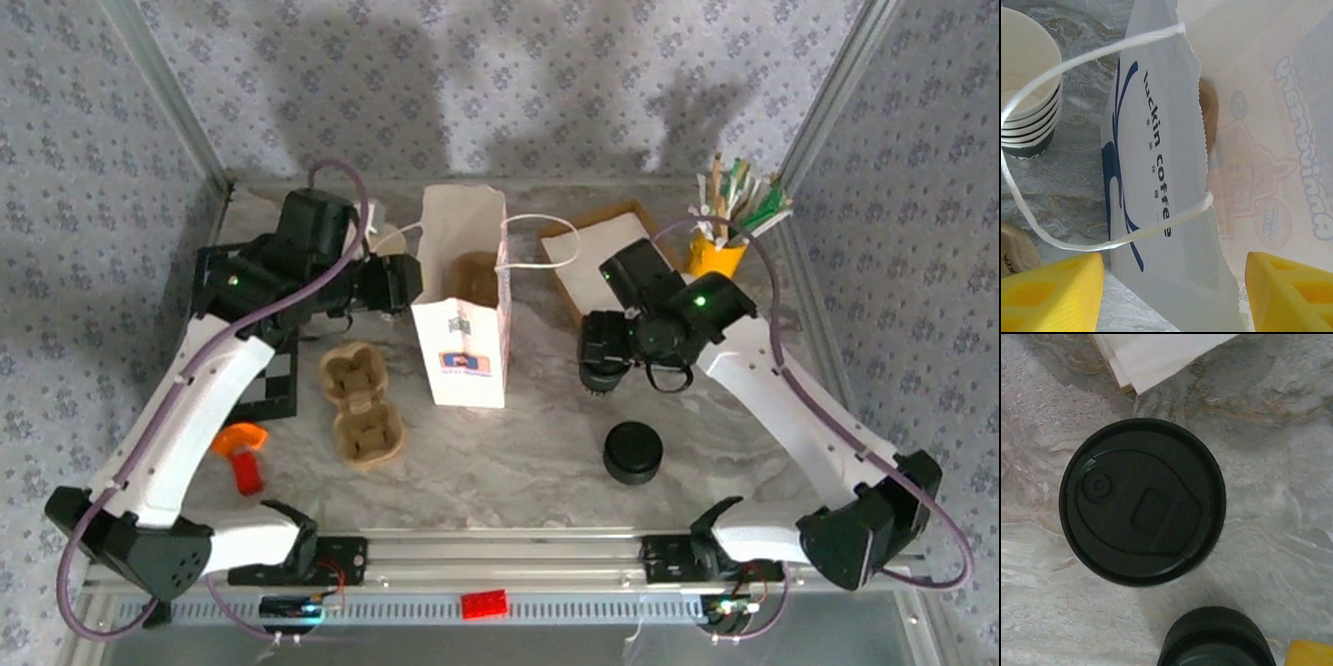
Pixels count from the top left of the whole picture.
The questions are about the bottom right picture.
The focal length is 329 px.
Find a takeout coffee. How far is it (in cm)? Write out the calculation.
Location: (1141, 501)
Endpoints: (1142, 418), (1142, 585)
Apparent size = 585 - 418 = 167 px
Physical size ≈ 8.3 cm
Depth = focal length · physical size / apparent size = 329 · 8.3 / 167 = 16.4 cm
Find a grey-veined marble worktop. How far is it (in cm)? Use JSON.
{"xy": [1316, 485], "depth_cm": 26.0}
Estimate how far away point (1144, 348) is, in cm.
20.1
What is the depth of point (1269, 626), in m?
0.275
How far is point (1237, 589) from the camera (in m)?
0.276
